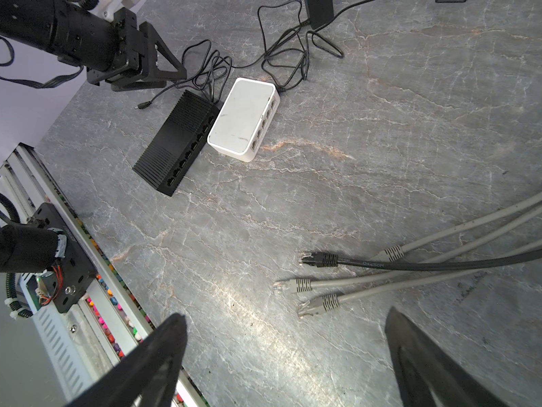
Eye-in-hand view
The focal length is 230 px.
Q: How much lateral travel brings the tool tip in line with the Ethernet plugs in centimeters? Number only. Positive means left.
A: -3.5
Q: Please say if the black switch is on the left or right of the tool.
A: left
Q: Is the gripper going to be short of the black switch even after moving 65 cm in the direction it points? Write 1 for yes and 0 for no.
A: 0
